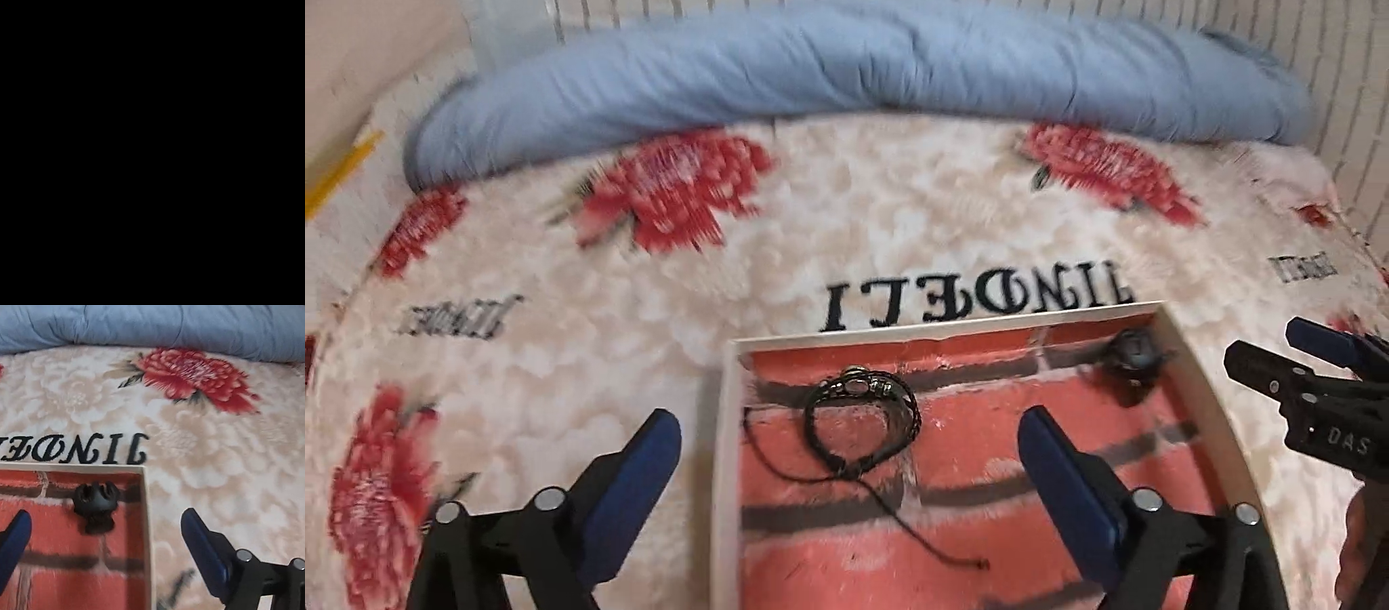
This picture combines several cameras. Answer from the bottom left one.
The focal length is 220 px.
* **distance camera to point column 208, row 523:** 9.3 inches.
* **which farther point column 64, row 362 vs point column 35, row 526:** Point column 64, row 362.
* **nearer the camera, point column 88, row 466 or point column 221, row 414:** Point column 88, row 466.
